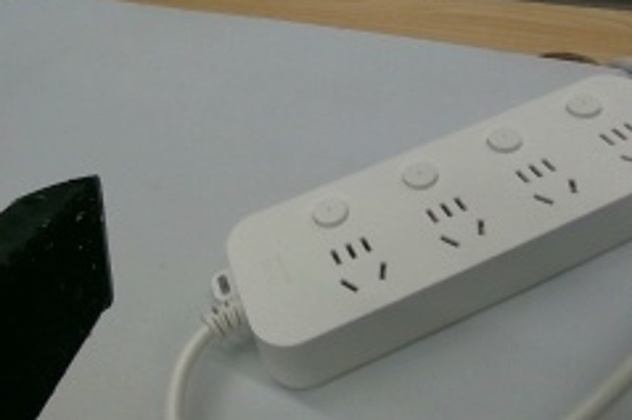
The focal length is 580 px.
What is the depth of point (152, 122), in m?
0.339
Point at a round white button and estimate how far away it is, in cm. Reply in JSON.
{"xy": [331, 210], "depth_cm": 22.9}
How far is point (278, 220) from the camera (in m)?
0.231
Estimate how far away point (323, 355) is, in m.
0.201
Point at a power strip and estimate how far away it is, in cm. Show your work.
Position in the image: (405, 246)
Opposite edges: (442, 139), (507, 296)
Size in pixels = √((507 − 442)² + (296 − 139)²) = 170 px
True size ≈ 6.7 cm
Distance from the camera = focal length × true size ÷ size in pixels = 580 × 6.7 ÷ 170 = 22.9 cm
